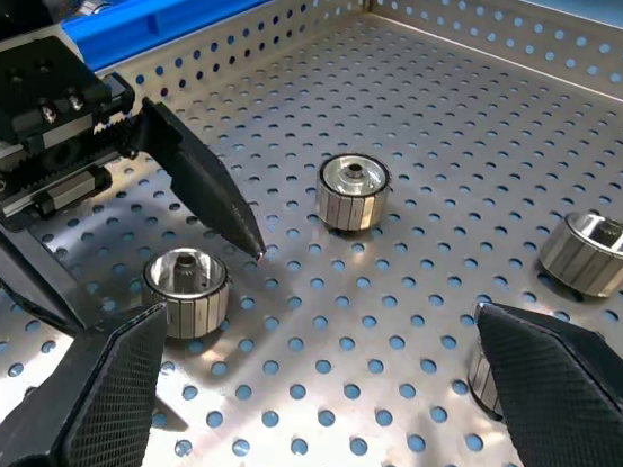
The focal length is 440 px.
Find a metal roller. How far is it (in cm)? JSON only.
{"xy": [354, 182], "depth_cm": 21.4}
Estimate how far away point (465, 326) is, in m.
0.193
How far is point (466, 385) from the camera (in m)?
0.176
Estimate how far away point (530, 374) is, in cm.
8.1
